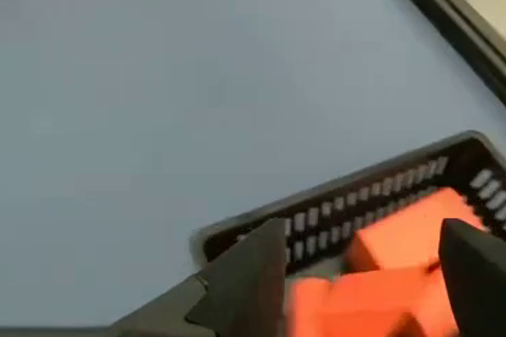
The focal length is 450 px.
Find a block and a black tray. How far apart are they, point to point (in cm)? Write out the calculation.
Block: pixel (393, 245), depth ≈ 21.0 cm
Black tray: pixel (458, 163), depth ≈ 23.8 cm
Offset across the image ≈ 5.5 cm
Depth offset = 23.8 - 21.0 = 2.8 cm
Distance = sqrt(offset across the image^2 + depth offset^2) = sqrt(5.5^2 + 2.8^2) = 6.2 cm
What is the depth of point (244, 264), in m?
0.078
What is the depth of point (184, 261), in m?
0.225
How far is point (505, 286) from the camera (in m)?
0.075
